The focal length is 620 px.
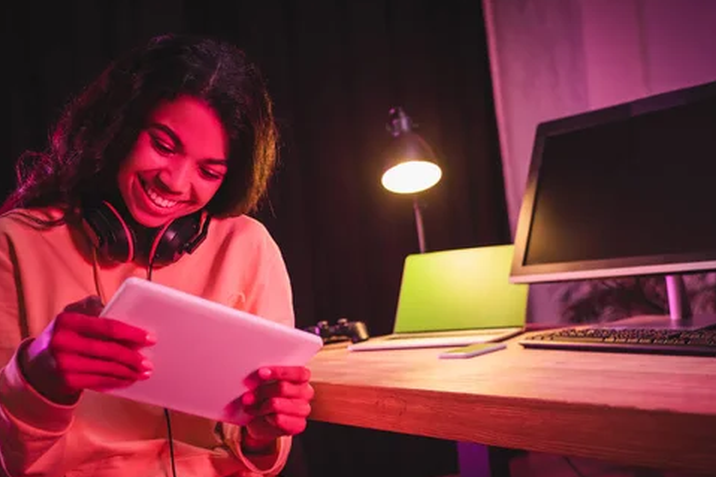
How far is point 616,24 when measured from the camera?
2750 millimetres

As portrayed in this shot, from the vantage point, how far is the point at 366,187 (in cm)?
278

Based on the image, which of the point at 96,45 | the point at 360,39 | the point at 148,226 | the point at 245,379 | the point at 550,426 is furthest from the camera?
the point at 360,39

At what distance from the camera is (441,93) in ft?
10.0

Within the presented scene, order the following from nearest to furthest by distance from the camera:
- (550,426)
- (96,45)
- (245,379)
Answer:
(550,426) → (245,379) → (96,45)

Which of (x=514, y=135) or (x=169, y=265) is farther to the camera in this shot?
(x=514, y=135)

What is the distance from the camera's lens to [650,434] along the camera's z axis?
566 millimetres

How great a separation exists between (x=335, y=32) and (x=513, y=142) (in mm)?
1069

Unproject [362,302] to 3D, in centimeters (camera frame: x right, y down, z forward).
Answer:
(2, 28, 269)

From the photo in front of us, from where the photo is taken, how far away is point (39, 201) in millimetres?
1053

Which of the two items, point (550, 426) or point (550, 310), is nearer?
point (550, 426)

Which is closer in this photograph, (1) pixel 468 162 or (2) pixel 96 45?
(2) pixel 96 45

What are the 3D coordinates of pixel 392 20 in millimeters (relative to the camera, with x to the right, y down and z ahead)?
(161, -1027, 2942)

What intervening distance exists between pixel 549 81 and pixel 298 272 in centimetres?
157

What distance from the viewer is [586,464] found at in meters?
2.75

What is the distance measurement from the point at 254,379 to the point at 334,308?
179cm

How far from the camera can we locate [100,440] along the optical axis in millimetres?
906

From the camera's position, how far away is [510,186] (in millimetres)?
3159

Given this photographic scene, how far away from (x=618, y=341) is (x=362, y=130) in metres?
1.99

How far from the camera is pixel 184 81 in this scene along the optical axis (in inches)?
41.8

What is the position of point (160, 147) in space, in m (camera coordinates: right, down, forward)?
(-0.34, -0.15, 1.05)

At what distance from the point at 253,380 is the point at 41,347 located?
0.27m

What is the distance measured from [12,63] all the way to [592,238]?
1.92 metres
